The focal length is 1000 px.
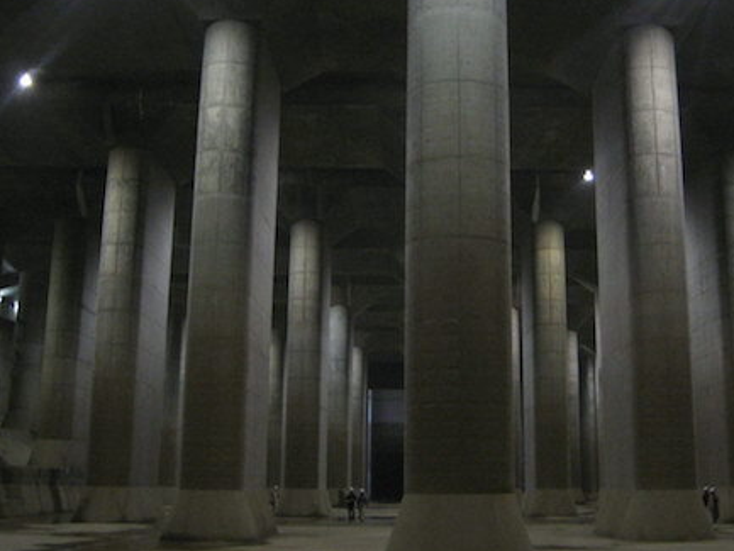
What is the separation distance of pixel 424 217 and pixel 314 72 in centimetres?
1467

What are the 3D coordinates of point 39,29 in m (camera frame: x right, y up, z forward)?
(-8.56, 6.46, 26.35)

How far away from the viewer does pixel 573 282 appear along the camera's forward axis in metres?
53.2

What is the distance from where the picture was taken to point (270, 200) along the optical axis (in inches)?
1021

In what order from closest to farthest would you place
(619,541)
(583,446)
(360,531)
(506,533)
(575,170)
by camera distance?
1. (506,533)
2. (619,541)
3. (360,531)
4. (575,170)
5. (583,446)

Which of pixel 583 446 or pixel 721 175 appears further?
pixel 583 446

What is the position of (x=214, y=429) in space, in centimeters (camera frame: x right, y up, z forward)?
(-328, -331, 2221)

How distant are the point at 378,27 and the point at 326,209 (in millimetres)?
14921

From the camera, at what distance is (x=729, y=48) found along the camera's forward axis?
26.4 m

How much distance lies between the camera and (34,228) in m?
45.7

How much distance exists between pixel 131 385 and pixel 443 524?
1996 cm

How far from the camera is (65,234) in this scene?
39576mm

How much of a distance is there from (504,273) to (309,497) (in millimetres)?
27788

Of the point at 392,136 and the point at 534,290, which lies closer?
the point at 392,136

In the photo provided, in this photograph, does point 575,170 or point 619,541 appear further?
point 575,170

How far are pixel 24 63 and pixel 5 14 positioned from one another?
297 cm

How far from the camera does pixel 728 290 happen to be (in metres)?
31.3

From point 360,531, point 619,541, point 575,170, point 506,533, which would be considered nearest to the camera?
point 506,533

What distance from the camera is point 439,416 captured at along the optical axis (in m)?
13.0

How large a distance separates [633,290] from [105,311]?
16.0m

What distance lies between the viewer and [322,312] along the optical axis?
40452 millimetres

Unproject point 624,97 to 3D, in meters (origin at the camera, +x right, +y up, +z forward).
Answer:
(6.25, 4.31, 23.69)

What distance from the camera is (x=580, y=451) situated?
220 feet
